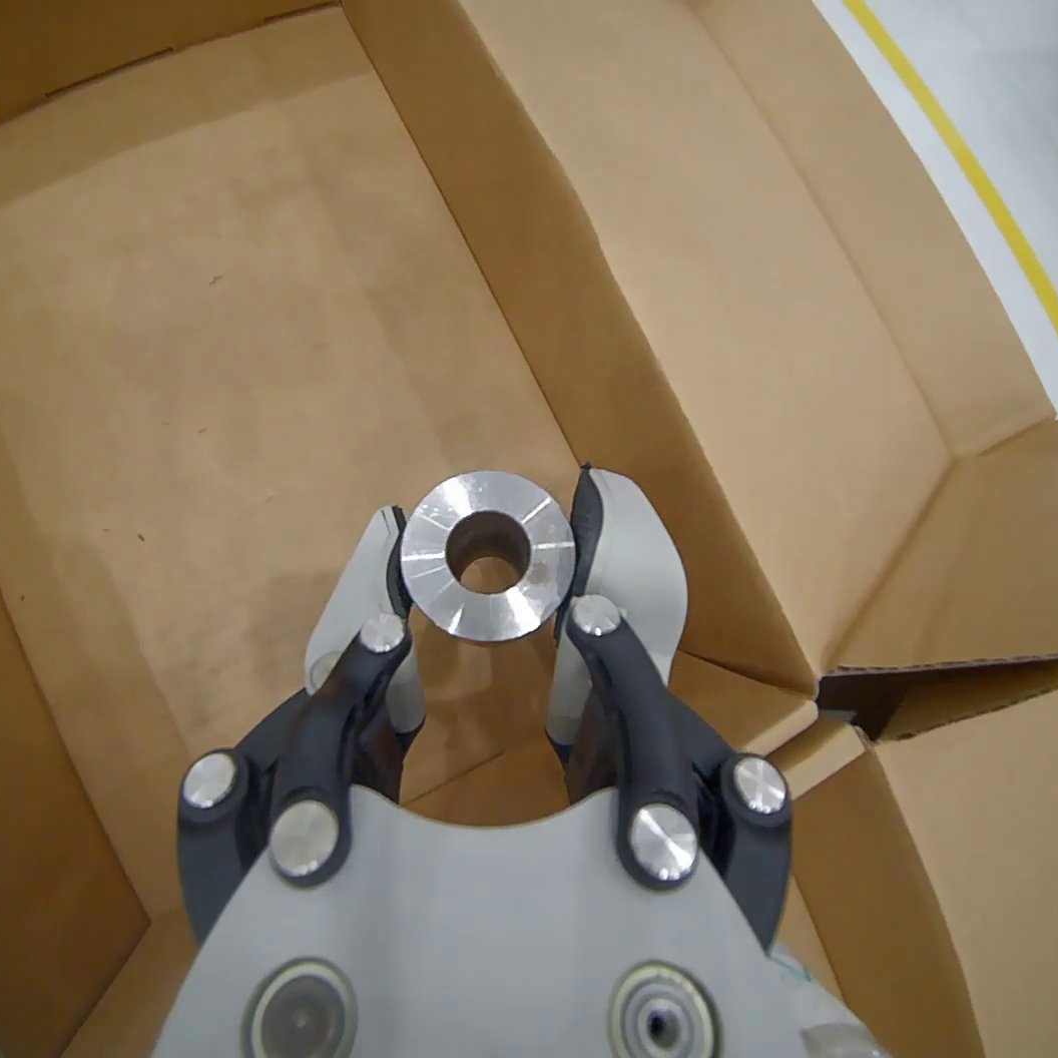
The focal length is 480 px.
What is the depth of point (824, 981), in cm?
17.4
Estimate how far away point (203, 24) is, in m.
0.178
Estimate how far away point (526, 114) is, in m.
0.126
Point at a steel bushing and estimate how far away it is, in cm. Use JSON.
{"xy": [487, 610], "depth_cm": 10.7}
